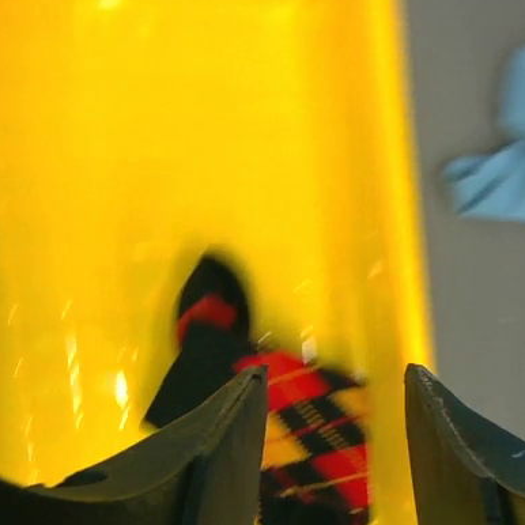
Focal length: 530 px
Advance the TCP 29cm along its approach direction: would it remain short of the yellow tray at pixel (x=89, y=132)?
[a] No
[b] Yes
[a] No
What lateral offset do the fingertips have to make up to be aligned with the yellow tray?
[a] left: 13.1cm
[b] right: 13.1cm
[a] left: 13.1cm
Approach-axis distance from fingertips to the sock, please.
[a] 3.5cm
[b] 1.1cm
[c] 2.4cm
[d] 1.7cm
[a] 3.5cm
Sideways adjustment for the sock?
Left: 1.1cm.
